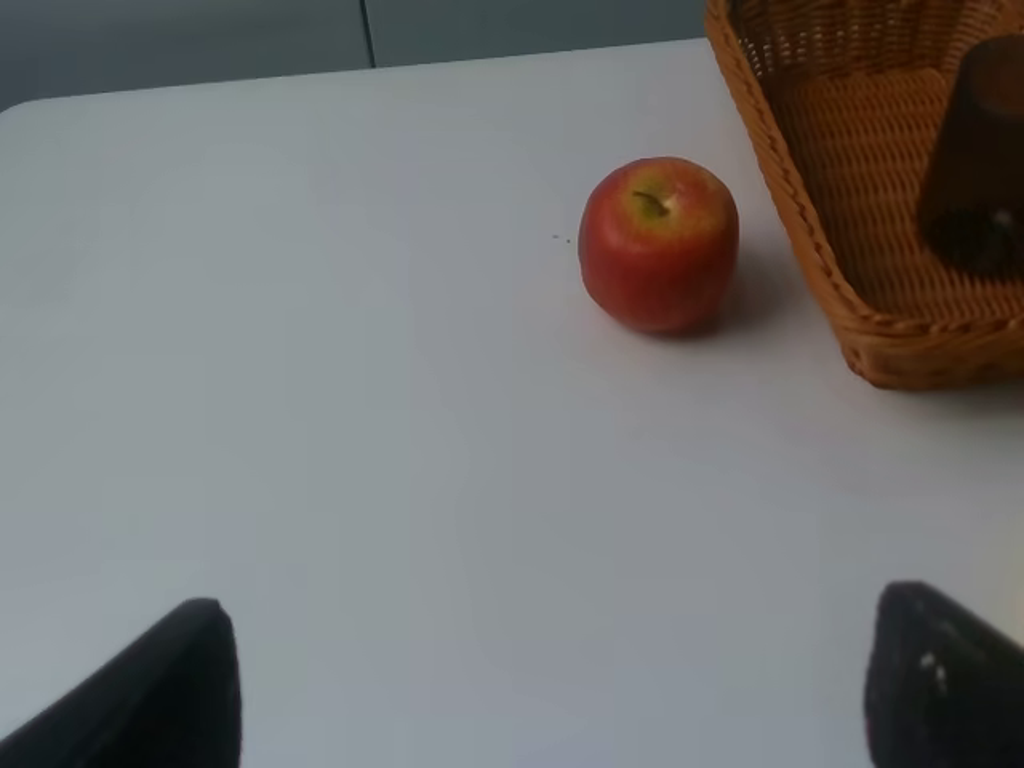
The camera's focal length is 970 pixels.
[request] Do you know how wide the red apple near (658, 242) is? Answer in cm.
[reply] around 7.6cm
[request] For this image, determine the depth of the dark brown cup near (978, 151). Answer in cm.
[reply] around 46.0cm
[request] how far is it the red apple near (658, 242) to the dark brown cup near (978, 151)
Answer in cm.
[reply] around 15.6cm
